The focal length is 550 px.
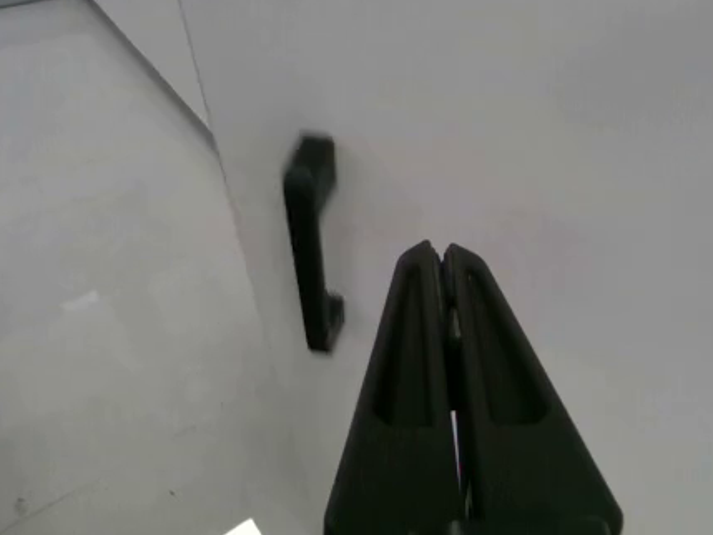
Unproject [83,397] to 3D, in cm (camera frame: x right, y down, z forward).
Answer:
(-41.2, 20.1, 87.4)

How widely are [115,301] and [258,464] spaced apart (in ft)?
1.327

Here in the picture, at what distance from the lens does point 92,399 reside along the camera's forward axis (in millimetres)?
875

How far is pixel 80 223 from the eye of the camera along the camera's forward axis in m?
1.108

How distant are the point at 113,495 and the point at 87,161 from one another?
724mm

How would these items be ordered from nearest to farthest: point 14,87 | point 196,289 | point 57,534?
point 57,534 → point 196,289 → point 14,87

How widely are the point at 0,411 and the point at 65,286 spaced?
0.238 metres

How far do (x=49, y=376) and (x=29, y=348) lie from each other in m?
0.067

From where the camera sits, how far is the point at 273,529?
0.741m

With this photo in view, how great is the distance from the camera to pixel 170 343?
949 millimetres

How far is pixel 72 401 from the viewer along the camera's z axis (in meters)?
0.872

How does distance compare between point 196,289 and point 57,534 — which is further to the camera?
point 196,289

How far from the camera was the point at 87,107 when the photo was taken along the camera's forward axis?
1305 millimetres

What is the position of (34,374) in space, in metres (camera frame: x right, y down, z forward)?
(-0.496, 0.168, 0.896)

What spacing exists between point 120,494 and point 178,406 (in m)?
0.143

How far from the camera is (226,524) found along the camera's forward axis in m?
0.747

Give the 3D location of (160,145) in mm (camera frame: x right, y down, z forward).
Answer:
(-420, -264, 1240)

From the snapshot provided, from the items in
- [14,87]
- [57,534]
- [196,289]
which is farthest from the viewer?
[14,87]

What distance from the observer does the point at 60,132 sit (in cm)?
125.7

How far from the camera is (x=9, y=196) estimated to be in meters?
1.137

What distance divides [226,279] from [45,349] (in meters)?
0.303

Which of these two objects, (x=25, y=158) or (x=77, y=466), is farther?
(x=25, y=158)

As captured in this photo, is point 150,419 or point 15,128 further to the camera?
point 15,128
